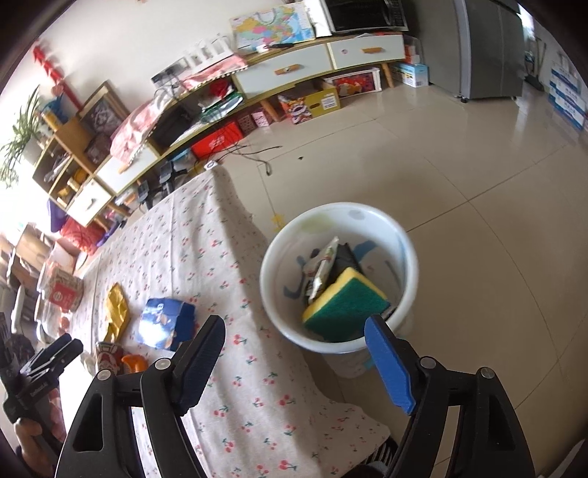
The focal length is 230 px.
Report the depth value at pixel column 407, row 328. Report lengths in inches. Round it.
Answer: 14
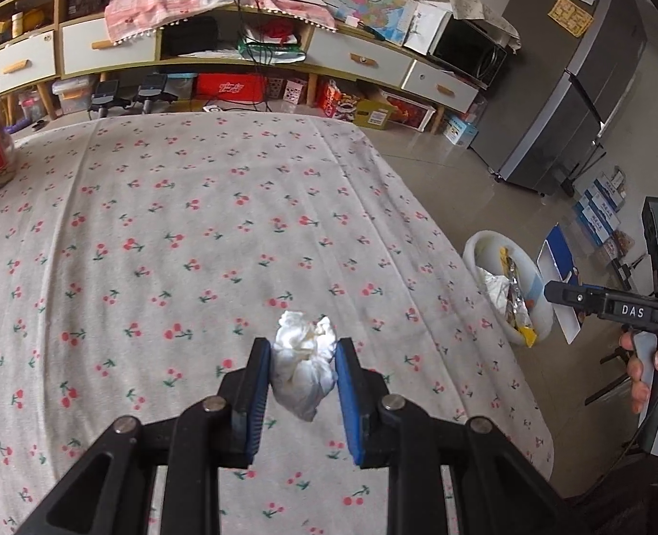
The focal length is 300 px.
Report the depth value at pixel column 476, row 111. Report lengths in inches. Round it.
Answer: 55
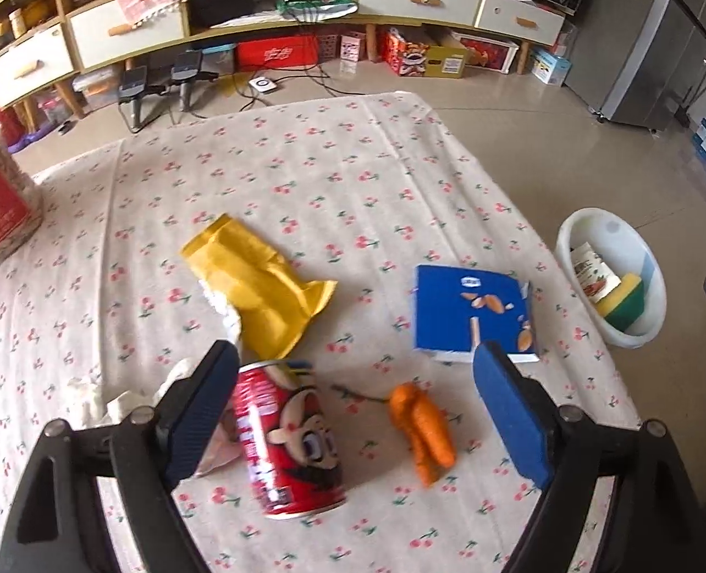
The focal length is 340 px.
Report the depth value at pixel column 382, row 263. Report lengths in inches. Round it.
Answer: 11
